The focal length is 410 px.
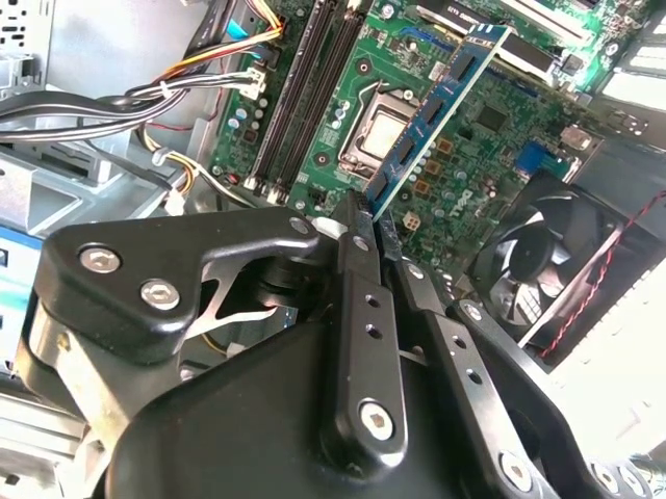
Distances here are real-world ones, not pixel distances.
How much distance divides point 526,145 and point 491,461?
30.6 cm

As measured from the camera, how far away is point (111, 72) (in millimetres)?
312

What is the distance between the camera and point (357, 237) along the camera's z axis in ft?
0.441

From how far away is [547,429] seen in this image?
0.092 m

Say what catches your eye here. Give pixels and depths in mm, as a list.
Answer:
- motherboard (500, 115): 310 mm

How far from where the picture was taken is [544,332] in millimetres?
228

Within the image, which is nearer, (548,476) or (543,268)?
(548,476)

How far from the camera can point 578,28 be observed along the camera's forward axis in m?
0.275

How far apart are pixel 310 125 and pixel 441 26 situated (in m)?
0.120

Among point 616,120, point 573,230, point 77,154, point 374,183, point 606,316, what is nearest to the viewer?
point 374,183

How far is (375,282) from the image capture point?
11.1cm

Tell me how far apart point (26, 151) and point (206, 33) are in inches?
7.53

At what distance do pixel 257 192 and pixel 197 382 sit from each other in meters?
0.268

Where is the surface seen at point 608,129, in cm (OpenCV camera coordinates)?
(18.3, -7.7, 27.0)

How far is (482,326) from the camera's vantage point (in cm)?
11.4

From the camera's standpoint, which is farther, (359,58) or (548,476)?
(359,58)

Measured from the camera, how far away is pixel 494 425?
74 millimetres

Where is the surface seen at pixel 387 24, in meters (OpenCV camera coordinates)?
(0.038, -0.153, 0.282)
